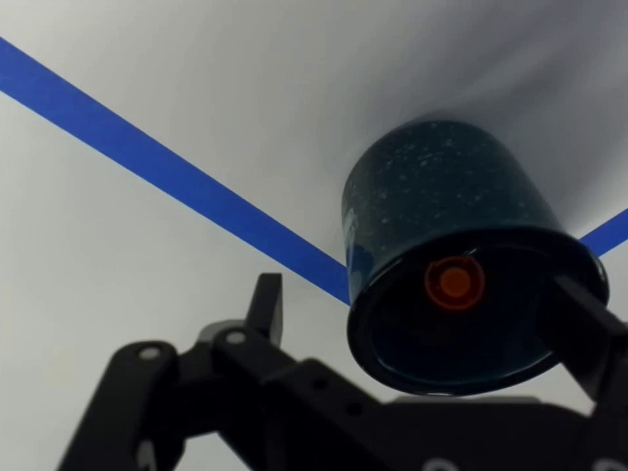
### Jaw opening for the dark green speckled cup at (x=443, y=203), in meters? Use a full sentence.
Measured across, the dark green speckled cup at (x=443, y=203) comes to 0.100m.

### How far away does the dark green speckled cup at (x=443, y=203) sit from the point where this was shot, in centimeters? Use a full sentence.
From the viewpoint of this photo, the dark green speckled cup at (x=443, y=203) is 18.6cm away.

